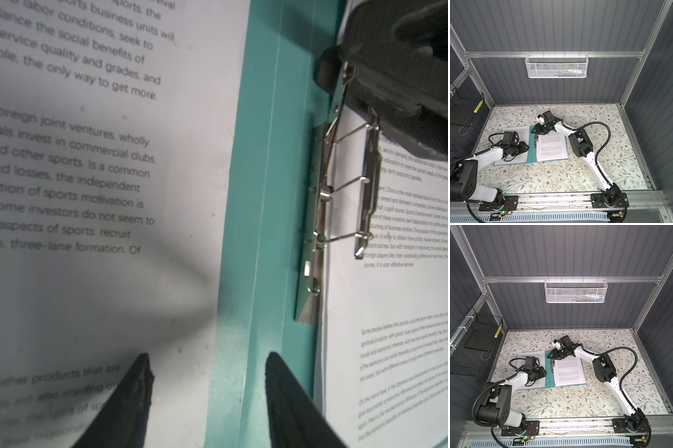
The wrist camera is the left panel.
Between the silver metal clip bar @ (368, 185) and the spot at (233, 18), which is nearer the lens?
Answer:
The spot at (233, 18).
the depth at the spot at (21, 291)?
Answer:
~0.078 metres.
With the spot at (195, 340) as zero, what's the depth of the spot at (352, 368)?
Answer:
~0.050 metres.
Depth to the spot at (216, 65), please.
Answer:
~0.108 metres.
Please compute the straight-line distance between the spot at (233, 18) and the silver metal clip bar @ (368, 185).
Answer:
~0.099 metres.
What depth would a depth sensor at the camera report for the spot at (171, 156)?
Answer:
~0.100 metres.
Based on this photo, what's the distance between the spot at (21, 291) and the spot at (195, 340)?
Answer:
~0.068 metres.
i need the depth for the spot at (390, 78)
Answer:
~0.092 metres.
